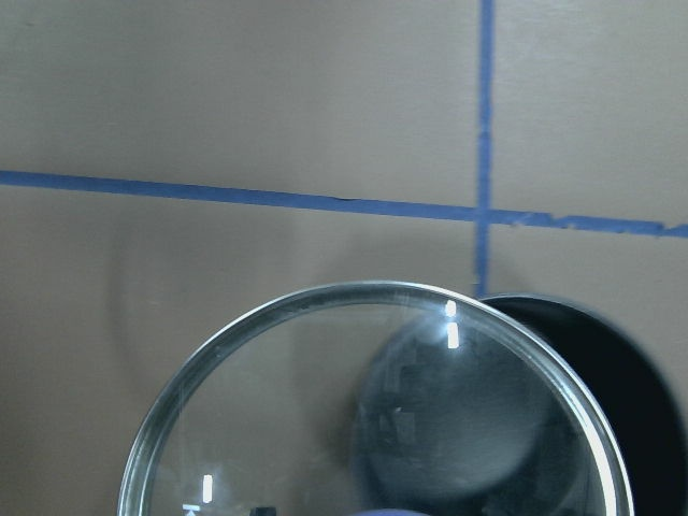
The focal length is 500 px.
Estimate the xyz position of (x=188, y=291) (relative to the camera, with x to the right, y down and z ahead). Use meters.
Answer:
(-0.106, 0.021, 0.342)

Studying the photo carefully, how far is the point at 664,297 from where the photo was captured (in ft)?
1.15

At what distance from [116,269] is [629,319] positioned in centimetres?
35.6

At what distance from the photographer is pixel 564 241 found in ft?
1.15

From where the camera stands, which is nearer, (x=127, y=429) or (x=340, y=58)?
(x=127, y=429)

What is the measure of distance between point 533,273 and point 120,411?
29.6 centimetres

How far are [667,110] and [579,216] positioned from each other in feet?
0.34

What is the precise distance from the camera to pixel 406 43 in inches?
14.10

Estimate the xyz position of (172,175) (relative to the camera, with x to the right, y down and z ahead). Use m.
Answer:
(-0.119, -0.059, 0.347)

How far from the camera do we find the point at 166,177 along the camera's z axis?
34.7 cm

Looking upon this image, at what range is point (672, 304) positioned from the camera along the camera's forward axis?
1.146 feet

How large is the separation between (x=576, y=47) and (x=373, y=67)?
0.485 feet

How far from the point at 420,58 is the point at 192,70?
162 millimetres

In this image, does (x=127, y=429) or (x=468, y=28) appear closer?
(x=127, y=429)

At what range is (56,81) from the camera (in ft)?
1.15

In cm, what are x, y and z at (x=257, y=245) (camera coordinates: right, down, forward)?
(-6.0, -1.1, 34.6)

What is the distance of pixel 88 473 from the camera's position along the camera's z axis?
330 millimetres

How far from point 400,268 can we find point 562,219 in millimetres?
120

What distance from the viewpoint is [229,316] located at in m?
0.34

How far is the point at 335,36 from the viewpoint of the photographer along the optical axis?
0.36 meters
